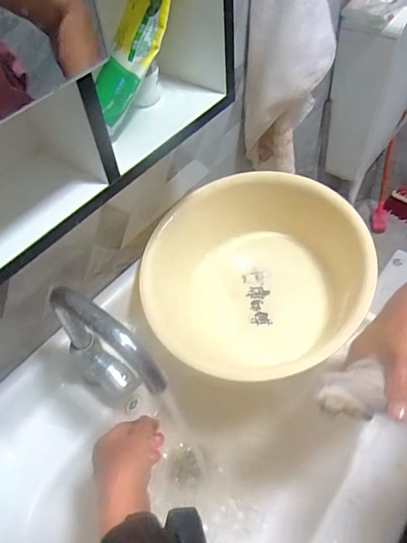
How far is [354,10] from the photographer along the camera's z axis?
32.13 inches

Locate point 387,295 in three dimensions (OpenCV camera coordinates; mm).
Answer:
(646, 83, 1502)

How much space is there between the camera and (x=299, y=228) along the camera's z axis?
665 millimetres

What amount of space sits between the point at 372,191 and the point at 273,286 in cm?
127.2

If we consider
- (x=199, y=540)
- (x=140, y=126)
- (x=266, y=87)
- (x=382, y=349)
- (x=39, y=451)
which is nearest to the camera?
(x=199, y=540)

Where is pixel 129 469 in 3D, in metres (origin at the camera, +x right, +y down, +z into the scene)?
(-0.068, 0.181, 0.386)

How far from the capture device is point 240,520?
1.905 ft

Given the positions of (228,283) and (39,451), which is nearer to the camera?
(39,451)

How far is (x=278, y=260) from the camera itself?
0.68 meters

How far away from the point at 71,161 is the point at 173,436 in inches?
16.88

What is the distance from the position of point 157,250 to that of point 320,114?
1.973 feet

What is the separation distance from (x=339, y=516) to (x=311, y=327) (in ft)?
0.79

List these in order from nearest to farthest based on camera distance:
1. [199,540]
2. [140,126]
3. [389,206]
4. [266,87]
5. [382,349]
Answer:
[199,540], [382,349], [140,126], [266,87], [389,206]

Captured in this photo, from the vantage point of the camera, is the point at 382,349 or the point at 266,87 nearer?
the point at 382,349

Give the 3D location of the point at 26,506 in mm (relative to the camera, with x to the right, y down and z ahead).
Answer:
(-219, 291, 521)

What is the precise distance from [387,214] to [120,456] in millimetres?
1596

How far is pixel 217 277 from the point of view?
0.67m

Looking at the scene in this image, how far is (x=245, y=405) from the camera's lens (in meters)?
0.66

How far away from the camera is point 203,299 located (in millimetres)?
654

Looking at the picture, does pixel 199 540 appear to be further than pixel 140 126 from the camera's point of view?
No

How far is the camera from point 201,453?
63.3 cm

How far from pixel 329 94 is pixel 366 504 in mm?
812

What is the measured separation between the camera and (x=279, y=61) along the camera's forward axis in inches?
24.01
